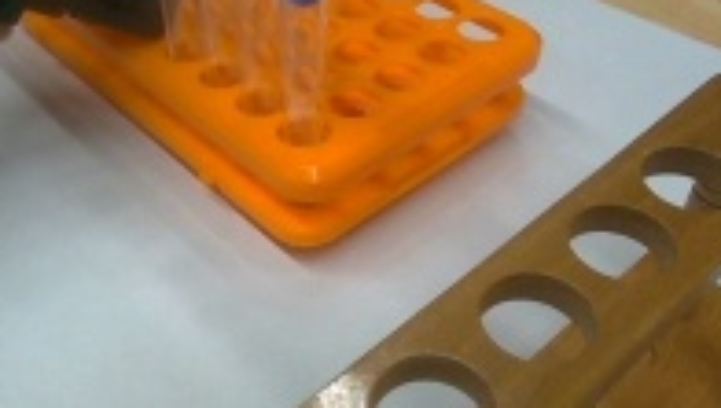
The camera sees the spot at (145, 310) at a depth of 27 cm.
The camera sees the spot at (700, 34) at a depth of 44 cm.
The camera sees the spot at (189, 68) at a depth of 29 cm.
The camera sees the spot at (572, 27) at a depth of 40 cm.
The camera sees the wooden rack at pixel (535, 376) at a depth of 15 cm.
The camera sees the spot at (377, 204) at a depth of 28 cm.
